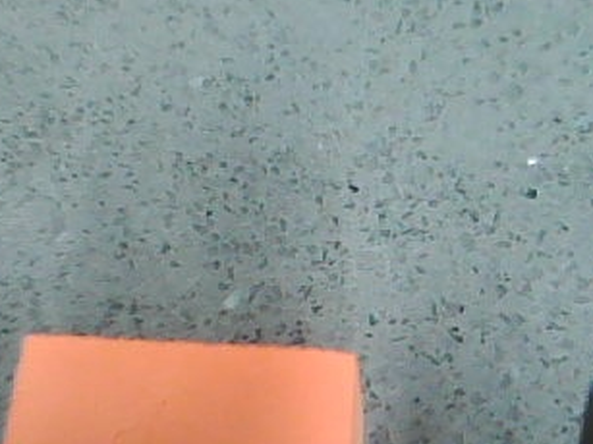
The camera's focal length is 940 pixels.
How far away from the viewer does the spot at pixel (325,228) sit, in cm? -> From where the picture was taken, the spot at pixel (325,228) is about 23.3 cm away.
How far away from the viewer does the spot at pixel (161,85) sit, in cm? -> From where the picture was taken, the spot at pixel (161,85) is about 25.4 cm away.
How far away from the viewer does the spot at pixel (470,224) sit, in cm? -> From where the picture was taken, the spot at pixel (470,224) is about 23.0 cm away.
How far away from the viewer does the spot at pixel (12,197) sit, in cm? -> From where the picture was taken, the spot at pixel (12,197) is about 24.5 cm away.
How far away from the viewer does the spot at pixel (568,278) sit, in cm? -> From where the picture was taken, the spot at pixel (568,278) is about 22.2 cm away.
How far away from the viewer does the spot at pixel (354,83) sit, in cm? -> From where the picture was taken, the spot at pixel (354,83) is about 24.8 cm away.
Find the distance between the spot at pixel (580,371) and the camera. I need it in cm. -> The spot at pixel (580,371) is at a depth of 21.4 cm.
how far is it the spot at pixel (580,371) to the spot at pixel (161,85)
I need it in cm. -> The straight-line distance between the spot at pixel (580,371) and the spot at pixel (161,85) is 12.7 cm.
